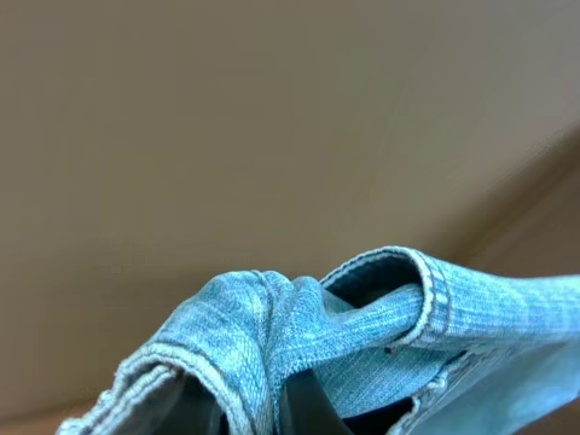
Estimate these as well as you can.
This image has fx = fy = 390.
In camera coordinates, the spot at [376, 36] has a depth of 13.8 inches.
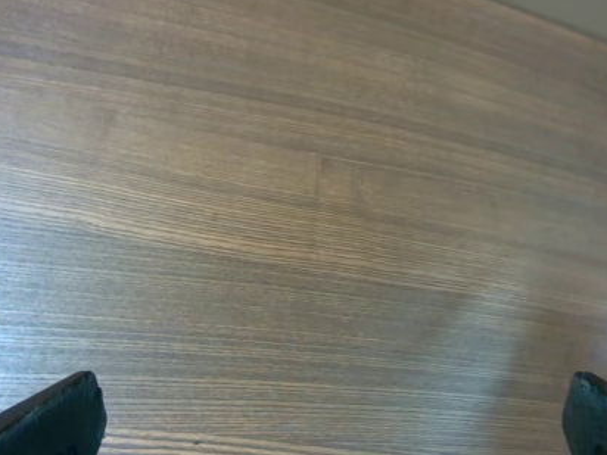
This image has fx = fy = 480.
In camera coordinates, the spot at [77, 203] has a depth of 13.1 inches.
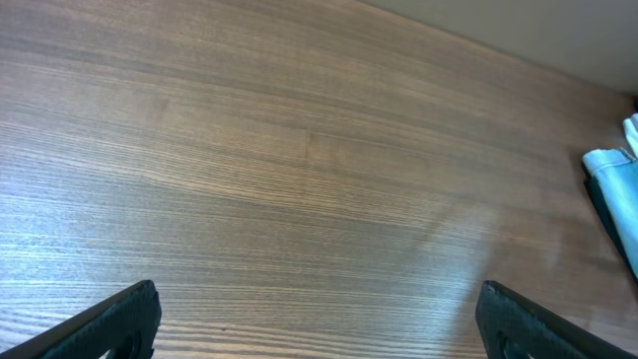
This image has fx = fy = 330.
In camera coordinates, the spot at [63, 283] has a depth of 10.4 inches.
